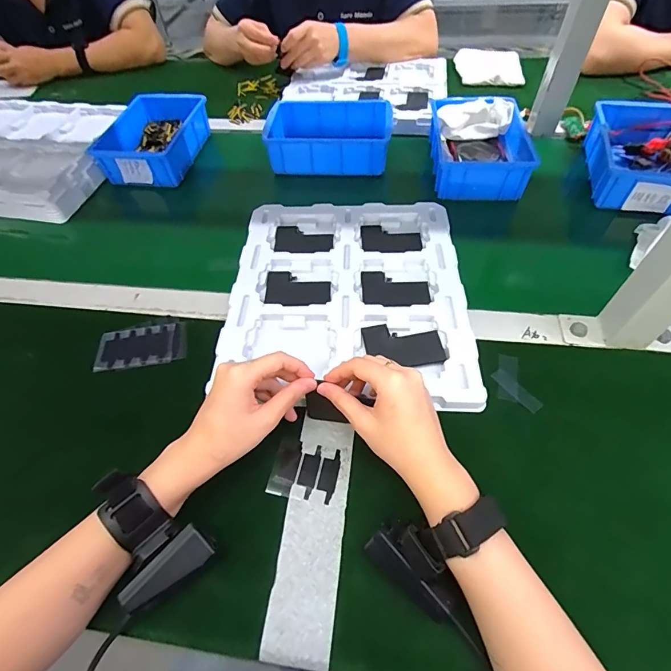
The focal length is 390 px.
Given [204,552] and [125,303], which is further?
[125,303]

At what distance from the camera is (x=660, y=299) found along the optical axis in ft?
1.175

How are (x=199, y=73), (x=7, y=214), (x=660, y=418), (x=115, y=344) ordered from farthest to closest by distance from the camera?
1. (x=199, y=73)
2. (x=7, y=214)
3. (x=115, y=344)
4. (x=660, y=418)

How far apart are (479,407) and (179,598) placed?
302mm

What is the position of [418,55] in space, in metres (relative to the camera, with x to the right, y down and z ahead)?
(0.177, -0.599, 0.831)

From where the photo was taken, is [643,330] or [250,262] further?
[250,262]

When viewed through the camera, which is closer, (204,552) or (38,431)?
(204,552)

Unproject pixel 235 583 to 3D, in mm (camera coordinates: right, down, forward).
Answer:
(-79, 195, 316)

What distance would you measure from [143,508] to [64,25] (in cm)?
127.8

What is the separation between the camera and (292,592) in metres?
0.309

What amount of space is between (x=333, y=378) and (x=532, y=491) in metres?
0.196

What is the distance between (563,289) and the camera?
93.2 cm

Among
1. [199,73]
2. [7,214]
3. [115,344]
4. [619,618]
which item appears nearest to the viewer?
[619,618]

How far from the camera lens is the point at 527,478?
0.351 metres

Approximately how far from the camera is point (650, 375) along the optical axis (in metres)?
0.410

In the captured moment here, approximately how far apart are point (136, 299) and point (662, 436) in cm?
57.9

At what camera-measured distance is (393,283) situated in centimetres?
48.1

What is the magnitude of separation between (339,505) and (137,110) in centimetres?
75.2

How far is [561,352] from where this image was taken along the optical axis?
422 mm

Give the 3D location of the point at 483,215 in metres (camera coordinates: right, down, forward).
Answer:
(0.225, -0.183, 0.598)

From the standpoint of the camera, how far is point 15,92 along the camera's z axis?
0.950m

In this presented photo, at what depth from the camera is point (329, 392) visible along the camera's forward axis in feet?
1.116

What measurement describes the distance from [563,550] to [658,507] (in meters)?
0.089
